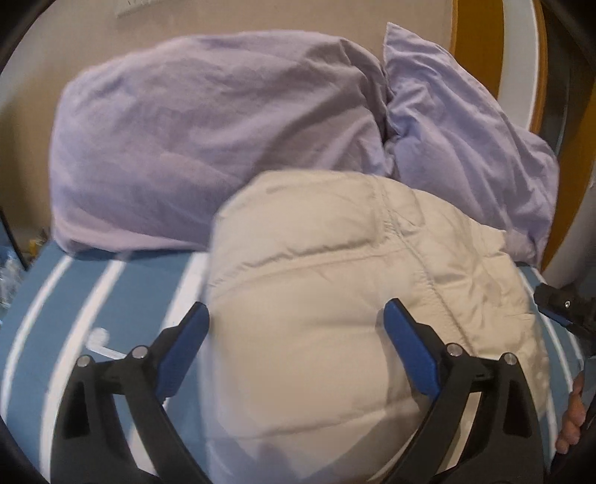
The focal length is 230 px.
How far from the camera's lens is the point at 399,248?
0.446ft

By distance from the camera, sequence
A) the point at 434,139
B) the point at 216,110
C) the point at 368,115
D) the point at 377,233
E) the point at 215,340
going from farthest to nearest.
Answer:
the point at 368,115, the point at 434,139, the point at 216,110, the point at 377,233, the point at 215,340

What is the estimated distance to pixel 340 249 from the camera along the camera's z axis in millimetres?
135

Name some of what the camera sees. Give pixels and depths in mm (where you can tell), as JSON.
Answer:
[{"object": "pillows", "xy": [209, 148], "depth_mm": 229}, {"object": "bed", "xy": [93, 298]}]

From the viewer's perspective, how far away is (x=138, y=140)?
21.0 centimetres

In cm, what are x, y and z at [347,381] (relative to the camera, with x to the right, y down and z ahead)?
(2.2, 6.1, 8.6)

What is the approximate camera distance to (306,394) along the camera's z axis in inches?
3.24

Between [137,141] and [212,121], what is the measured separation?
0.101 m

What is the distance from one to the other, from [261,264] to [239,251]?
2.2cm

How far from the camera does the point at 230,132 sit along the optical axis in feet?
0.748

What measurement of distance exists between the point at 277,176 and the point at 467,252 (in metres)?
0.172

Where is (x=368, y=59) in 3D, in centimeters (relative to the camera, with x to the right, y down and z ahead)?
(10.4, -26.8, 24.1)

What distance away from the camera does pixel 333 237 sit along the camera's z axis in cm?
13.7

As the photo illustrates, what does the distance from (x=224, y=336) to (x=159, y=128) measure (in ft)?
0.800

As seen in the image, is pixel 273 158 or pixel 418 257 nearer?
pixel 418 257

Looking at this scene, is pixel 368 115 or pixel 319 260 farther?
pixel 368 115

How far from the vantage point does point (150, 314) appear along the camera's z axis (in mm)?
209

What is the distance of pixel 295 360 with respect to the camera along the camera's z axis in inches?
3.69
